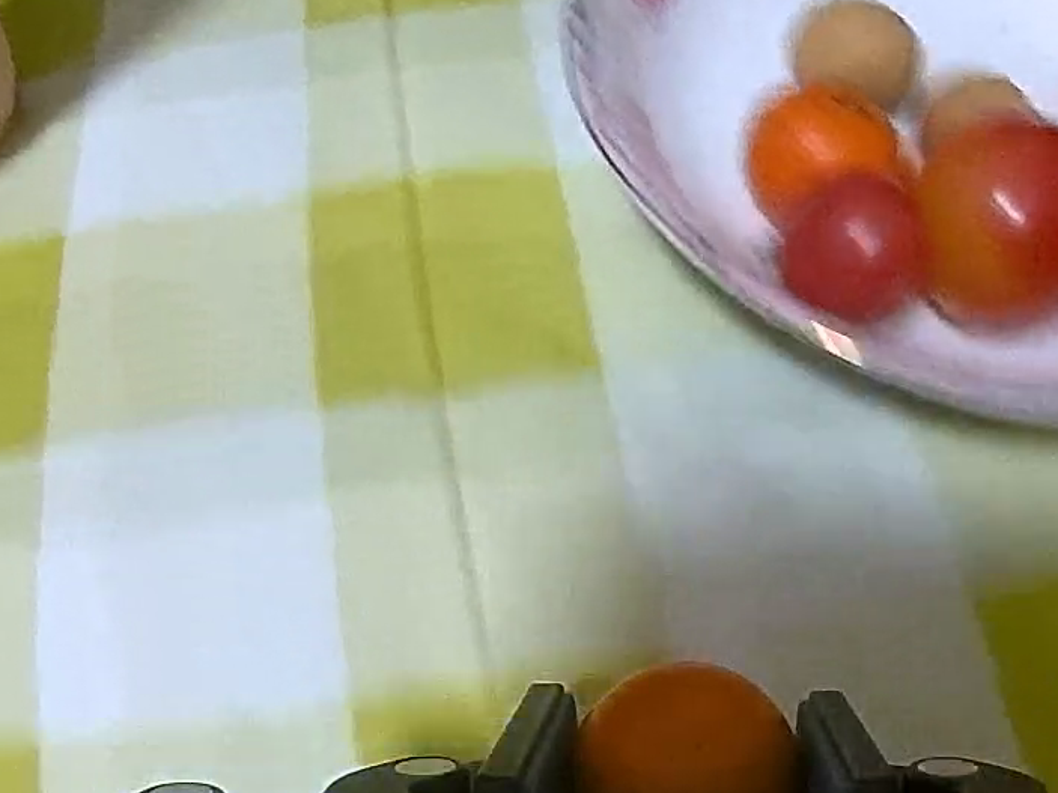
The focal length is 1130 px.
(1) Which arrow key, right or left, moves a cursor on this image from the red cherry tomato @ (1018, 205) toward the small red tomato @ (851, 253)?
Solution: left
(2) If the picture were reflected across its vertical centre line, is the small red tomato @ (851, 253) then to the right or left of the red cherry tomato @ (1018, 205)?
Solution: right
